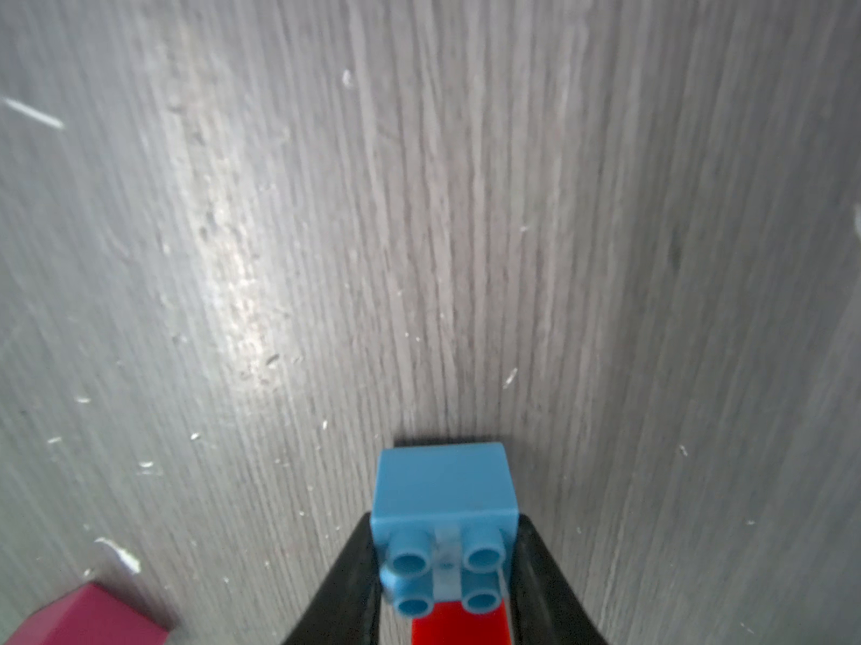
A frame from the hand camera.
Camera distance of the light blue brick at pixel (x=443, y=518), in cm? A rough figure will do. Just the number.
8

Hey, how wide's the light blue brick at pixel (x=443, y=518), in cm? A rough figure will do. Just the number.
3

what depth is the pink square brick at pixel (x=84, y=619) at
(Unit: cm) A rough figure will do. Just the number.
11

